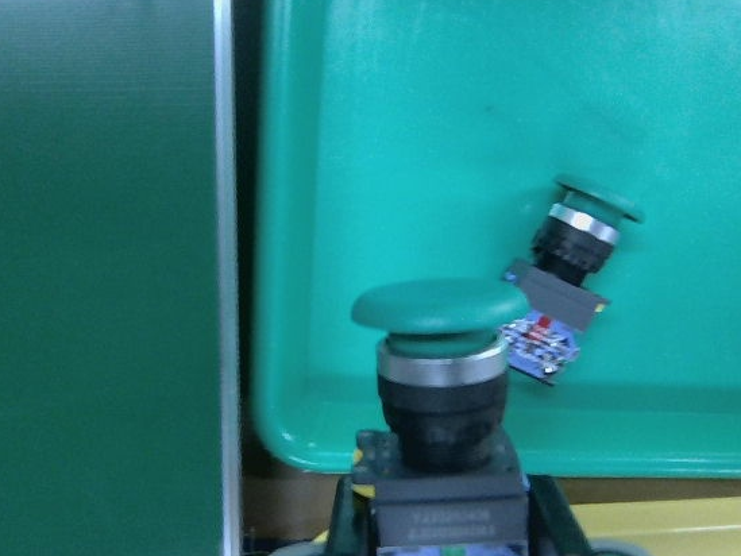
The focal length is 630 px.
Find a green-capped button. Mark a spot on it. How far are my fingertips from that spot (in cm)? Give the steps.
Where the fingertips would meet: at (445, 513), depth ≈ 16.0 cm
Green-capped button: at (443, 317), depth ≈ 13.6 cm
Ahead = object depth − fingertip depth = 13.6 − 16.0 = -2.4 cm
Right of the fingertips ≈ -0.2 cm
Down from the fingertips ≈ -5.1 cm
Distance = √(ahead² + right² + down²) = √((-2.4)² + (-0.2)² + (-5.1)²) = 5.6 cm
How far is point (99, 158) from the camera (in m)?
0.18
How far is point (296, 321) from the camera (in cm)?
26.3
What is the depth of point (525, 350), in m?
0.24
